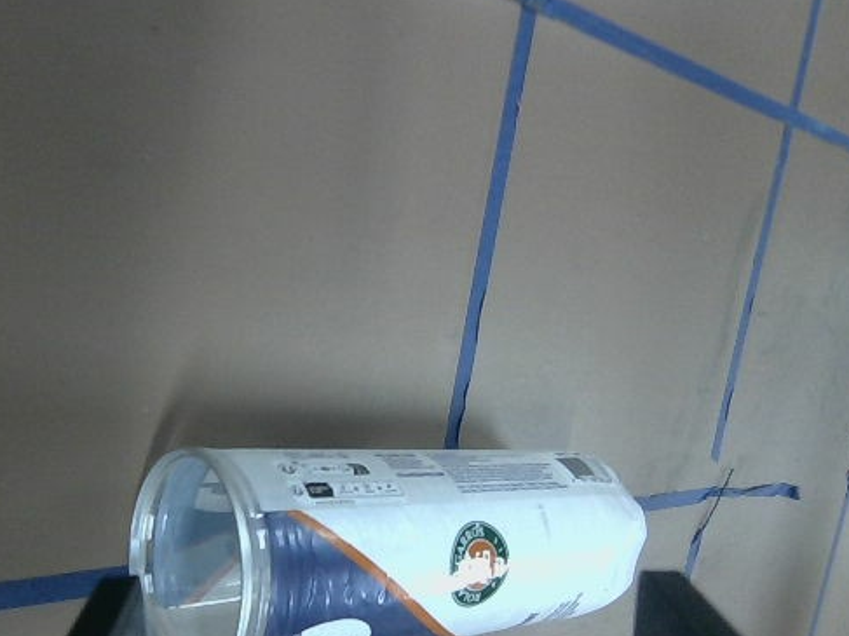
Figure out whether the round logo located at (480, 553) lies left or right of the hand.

Right.

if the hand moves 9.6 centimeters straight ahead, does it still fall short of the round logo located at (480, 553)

Yes.

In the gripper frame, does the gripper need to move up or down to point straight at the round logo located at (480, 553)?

Down.

